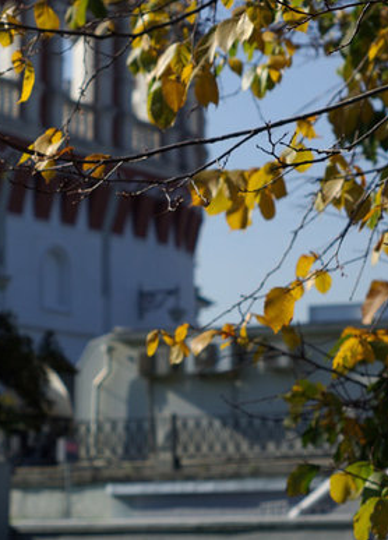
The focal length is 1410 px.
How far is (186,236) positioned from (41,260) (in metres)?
7.50

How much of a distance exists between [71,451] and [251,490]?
5573 millimetres

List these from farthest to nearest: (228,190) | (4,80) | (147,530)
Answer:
1. (4,80)
2. (147,530)
3. (228,190)

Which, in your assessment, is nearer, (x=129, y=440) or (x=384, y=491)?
(x=384, y=491)

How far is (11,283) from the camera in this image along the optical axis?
38.9 metres

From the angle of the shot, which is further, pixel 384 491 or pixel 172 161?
pixel 172 161

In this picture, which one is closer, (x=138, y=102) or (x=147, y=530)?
(x=147, y=530)

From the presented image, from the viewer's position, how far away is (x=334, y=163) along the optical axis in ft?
14.6

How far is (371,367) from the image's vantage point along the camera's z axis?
50.9 ft

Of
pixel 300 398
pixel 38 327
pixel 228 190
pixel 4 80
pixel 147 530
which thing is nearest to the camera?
pixel 228 190

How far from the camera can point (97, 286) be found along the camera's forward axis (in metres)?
42.5

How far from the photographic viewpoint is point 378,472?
3673 millimetres

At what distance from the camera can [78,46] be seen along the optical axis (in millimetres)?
5165

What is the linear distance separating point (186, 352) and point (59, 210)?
120ft

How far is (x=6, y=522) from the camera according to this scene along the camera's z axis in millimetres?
19497

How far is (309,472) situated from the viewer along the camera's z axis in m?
4.33

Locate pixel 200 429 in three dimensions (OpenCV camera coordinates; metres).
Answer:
(0.11, 2.70, 24.03)

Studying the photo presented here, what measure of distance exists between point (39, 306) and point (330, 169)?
35851mm

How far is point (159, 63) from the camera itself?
3.71 metres

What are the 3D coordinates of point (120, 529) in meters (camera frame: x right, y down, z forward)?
(-0.98, 3.48, 19.02)

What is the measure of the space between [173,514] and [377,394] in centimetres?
1627

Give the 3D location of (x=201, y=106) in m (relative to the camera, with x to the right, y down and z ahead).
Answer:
(0.02, -0.44, 3.79)

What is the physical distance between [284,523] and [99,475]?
7.03 m
